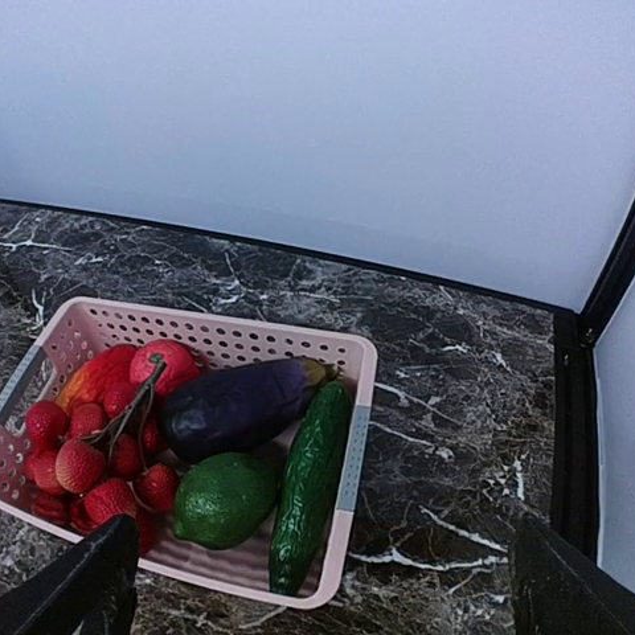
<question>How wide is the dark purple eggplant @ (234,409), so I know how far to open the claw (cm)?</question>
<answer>6.2 centimeters</answer>
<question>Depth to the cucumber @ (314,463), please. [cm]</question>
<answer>31.3 centimeters</answer>
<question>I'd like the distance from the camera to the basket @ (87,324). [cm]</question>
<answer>40.3 centimeters</answer>
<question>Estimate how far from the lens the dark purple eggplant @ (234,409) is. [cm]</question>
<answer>32.5 centimeters</answer>
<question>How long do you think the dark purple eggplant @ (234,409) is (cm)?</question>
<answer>12.5 centimeters</answer>
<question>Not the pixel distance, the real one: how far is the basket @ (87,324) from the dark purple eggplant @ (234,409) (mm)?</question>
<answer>192 millimeters</answer>
